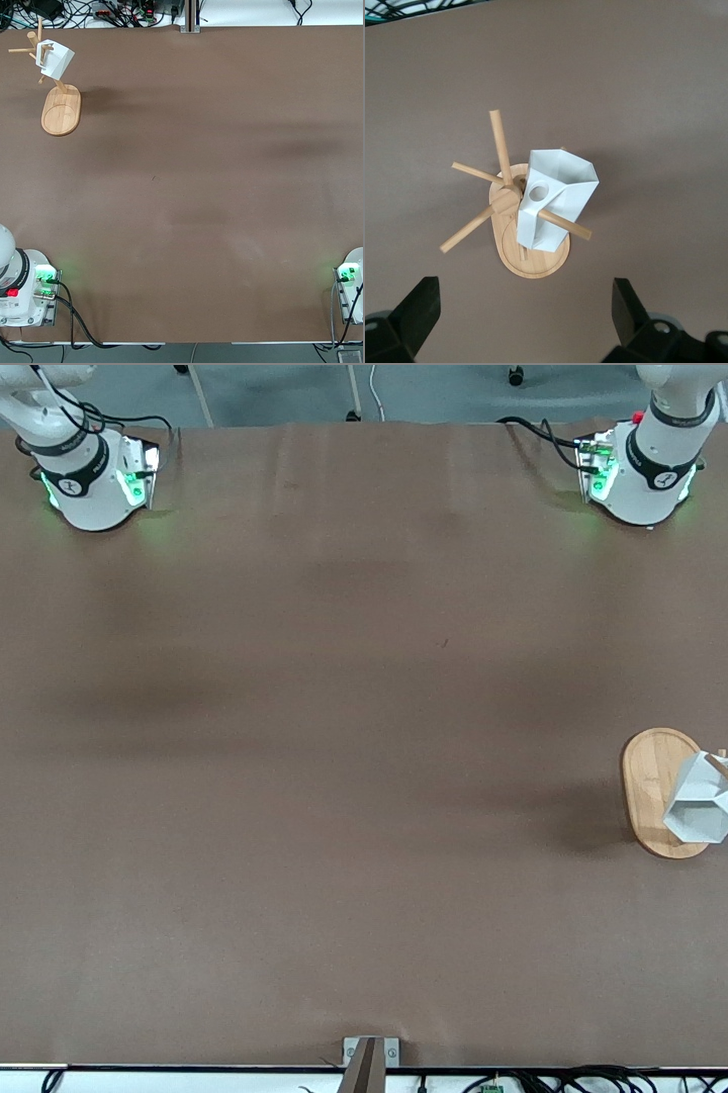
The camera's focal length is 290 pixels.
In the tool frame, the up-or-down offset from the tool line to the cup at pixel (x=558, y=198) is 3.6 centimetres up.
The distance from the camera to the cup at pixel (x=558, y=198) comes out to 30.3 centimetres.
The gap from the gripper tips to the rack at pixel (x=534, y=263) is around 40.0 centimetres.
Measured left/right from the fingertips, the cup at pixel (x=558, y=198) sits 2.4 centimetres right.
